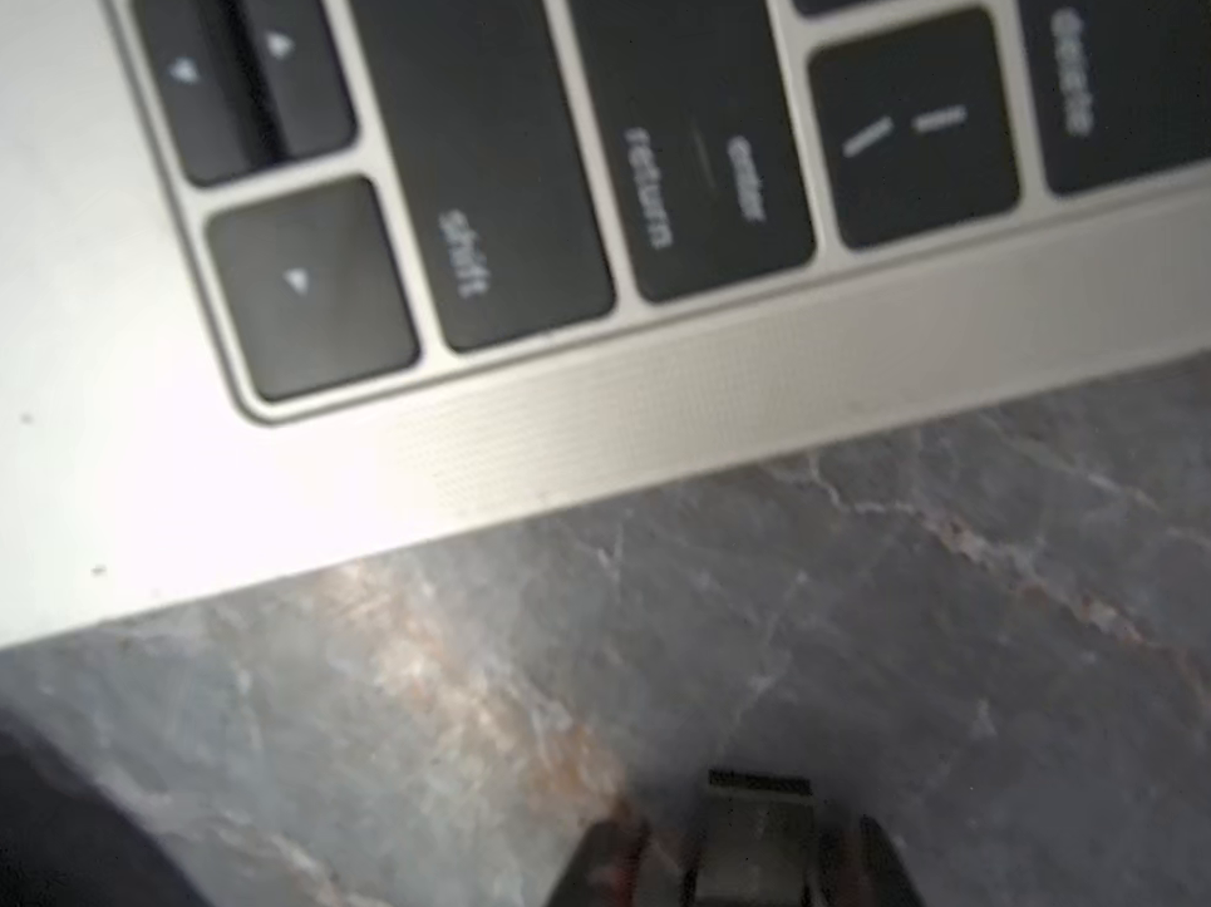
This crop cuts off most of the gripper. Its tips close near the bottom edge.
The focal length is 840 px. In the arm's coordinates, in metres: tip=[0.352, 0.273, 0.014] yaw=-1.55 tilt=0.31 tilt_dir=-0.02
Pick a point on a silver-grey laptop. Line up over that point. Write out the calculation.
Silver-grey laptop: at (254, 122)
Where the gripper would land: (729, 878)
Error right in the picture ≈ -0.042 m
Error up in the picture ≈ 0.075 m
Picture right, in the arm's axes = (cos(yaw), sin(yaw)) = (cos(-1.55), sin(-1.55)) = (0.021, -1.000)
Picture up, in the arm's axes = (-sin(yaw), cos(yaw)) = (1.000, 0.021)
Move = error right × picture right + error up × picture up = -0.042 × (0.021, -1.000) + 0.075 × (1.000, 0.021) = (0.074, 0.044) m
New position = tip + move = (0.352, 0.273) + (0.074, 0.044) = (0.426, 0.317) m
Distance to move = √(0.074² + 0.044²) = 0.086 m
Lined up before moving (within 0.02 m)? 0.086 ≥ 0.02, so no
